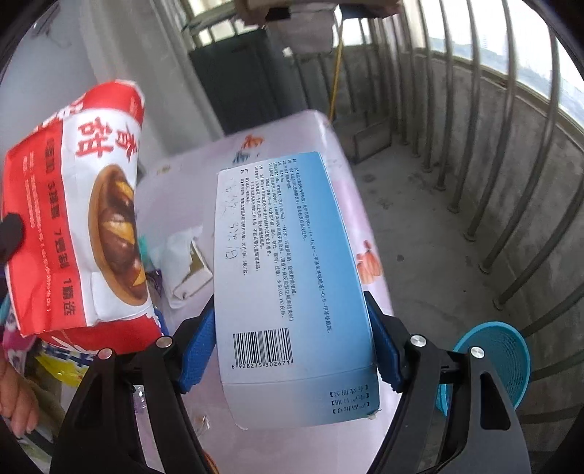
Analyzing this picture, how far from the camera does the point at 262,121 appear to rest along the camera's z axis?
0.899 meters

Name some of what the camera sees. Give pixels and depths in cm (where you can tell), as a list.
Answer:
- blue mesh basket [500,361]
- metal railing [468,160]: 63.3 cm

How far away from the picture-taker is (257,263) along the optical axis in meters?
0.105

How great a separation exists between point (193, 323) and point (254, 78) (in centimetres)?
96.6

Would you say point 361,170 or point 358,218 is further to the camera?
point 361,170

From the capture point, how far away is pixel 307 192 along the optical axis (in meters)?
0.123

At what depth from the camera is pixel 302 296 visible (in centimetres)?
9.4

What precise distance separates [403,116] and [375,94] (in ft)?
1.208

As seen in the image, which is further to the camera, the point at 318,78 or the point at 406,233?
the point at 318,78

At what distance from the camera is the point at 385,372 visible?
0.225 feet

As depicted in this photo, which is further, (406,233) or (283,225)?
(406,233)

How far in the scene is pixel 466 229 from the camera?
706 millimetres

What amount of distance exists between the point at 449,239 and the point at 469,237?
0.101 meters

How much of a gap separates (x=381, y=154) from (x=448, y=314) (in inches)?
36.56

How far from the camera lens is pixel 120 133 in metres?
0.087

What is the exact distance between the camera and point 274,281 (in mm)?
99

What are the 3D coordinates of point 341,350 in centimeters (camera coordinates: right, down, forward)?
(2.1, 4.4, 8.0)

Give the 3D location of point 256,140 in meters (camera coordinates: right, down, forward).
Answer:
(-0.080, -0.246, 0.508)
